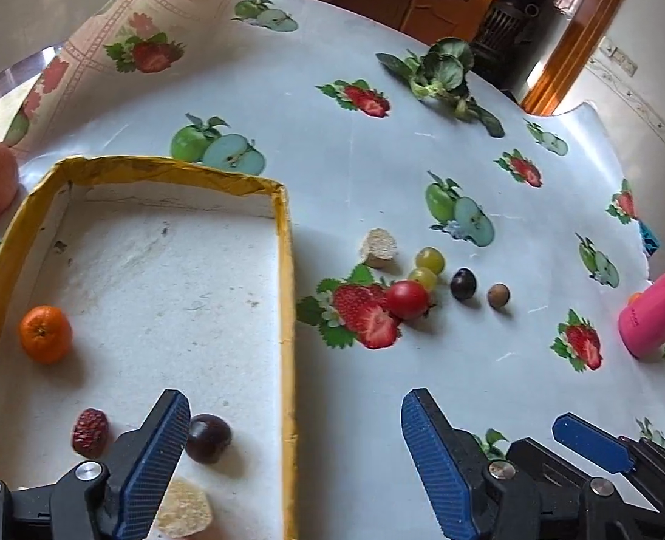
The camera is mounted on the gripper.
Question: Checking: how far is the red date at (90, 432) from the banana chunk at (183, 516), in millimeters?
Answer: approx 70 millimeters

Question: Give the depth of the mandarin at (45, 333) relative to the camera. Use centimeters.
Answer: I'd estimate 17.0 centimeters.

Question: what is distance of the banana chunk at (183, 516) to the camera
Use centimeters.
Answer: The depth is 13.7 centimeters.

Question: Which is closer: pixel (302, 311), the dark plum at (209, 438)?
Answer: The dark plum at (209, 438) sits closer.

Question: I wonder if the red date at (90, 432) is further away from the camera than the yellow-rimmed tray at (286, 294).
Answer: no

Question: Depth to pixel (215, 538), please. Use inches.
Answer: Somewhere near 6.2 inches.

